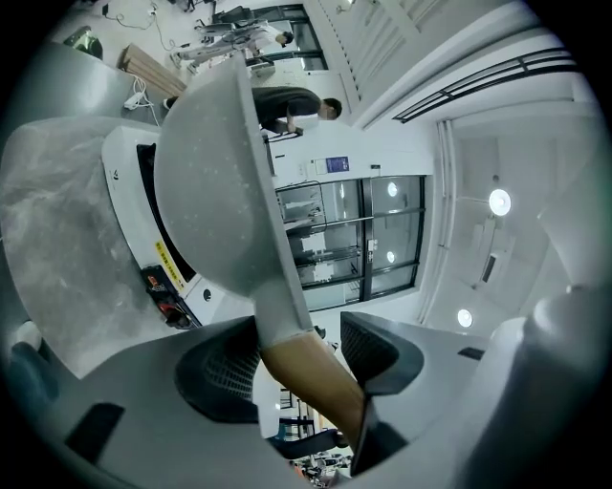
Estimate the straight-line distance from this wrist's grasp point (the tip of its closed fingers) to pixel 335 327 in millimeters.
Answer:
4312

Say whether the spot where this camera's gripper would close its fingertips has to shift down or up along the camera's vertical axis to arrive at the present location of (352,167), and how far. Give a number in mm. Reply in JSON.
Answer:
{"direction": "up", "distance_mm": 1448}

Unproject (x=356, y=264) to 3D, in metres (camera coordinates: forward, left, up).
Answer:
(3.331, -1.275, -0.473)

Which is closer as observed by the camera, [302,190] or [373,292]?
[302,190]

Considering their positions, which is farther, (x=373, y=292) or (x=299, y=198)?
(x=373, y=292)

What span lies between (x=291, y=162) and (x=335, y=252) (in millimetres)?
2055

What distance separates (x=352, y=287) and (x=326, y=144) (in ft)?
10.78

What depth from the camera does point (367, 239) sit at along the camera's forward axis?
305.0 centimetres

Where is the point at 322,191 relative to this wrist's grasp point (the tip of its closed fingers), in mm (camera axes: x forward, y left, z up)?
(2604, -376, 1094)

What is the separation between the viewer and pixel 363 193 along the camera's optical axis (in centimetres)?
270.3

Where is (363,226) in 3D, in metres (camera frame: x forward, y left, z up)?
(2.993, -1.322, 0.386)

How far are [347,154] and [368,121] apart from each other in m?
0.68

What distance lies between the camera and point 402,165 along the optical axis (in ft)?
7.75

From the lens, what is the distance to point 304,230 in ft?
9.77

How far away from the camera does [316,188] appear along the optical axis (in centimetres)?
257.7

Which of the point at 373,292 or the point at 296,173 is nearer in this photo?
the point at 296,173

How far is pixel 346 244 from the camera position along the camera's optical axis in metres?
3.16

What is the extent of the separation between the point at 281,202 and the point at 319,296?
247.5cm

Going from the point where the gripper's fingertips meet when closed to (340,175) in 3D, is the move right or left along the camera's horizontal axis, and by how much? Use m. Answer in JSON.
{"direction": "right", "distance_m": 0.668}

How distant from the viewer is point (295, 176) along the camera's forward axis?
7.721 ft

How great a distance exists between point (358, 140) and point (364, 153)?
0.846 ft

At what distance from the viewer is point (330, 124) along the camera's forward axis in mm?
2079

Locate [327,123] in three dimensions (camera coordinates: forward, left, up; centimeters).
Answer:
(207.1, -42.7, 211.9)

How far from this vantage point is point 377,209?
2905 millimetres

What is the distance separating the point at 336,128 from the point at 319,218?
168.4cm
